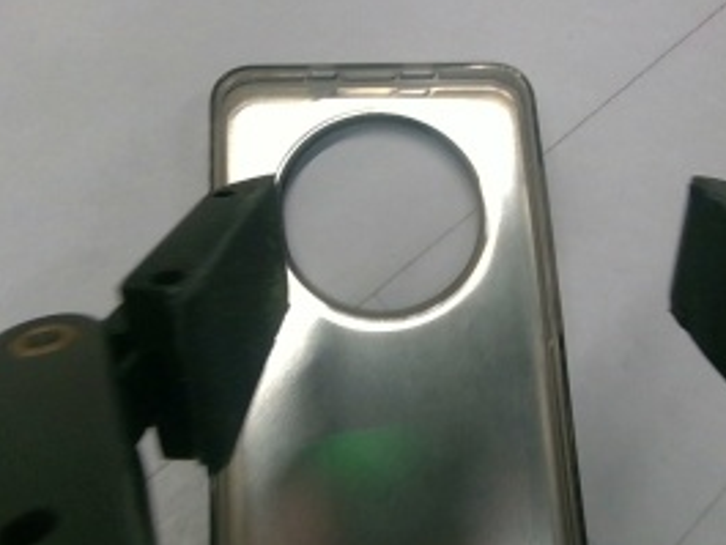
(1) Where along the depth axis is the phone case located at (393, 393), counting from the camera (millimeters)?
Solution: 141
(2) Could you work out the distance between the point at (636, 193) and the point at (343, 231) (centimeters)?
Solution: 7.9
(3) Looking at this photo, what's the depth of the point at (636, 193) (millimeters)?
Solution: 151
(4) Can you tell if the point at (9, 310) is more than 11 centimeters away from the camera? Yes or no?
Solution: yes
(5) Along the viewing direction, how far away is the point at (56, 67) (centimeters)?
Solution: 16.2
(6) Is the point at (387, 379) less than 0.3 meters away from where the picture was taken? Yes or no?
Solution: yes
